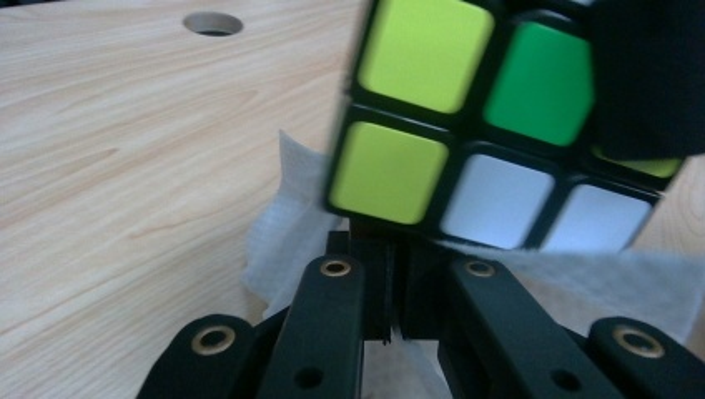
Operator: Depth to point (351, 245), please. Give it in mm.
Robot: 95
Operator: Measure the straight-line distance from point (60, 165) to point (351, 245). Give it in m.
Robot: 0.17
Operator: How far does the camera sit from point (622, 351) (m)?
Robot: 0.06
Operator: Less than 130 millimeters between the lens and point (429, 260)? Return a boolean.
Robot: true
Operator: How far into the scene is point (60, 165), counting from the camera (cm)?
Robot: 18
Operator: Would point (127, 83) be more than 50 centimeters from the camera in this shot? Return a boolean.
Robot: false
